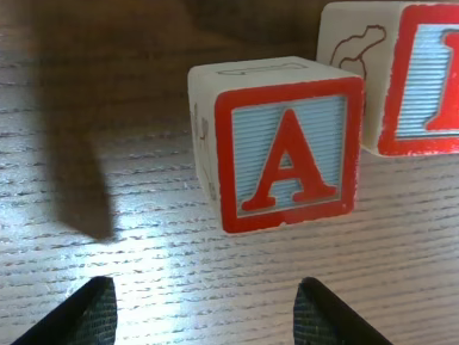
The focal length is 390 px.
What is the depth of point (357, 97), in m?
0.073
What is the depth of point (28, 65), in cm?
8.8
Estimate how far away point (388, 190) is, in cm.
12.1
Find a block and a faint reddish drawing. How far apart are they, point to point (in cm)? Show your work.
Block: at (433, 53), depth ≈ 7.3 cm
Faint reddish drawing: at (372, 31), depth ≈ 7.6 cm
Gap across the image ≈ 1.1 cm
Depth gap = 7.6 − 7.3 = 0.3 cm
Total distance = √(gap across the image² + depth gap²) = √(1.1² + 0.3²) = 1.1 cm
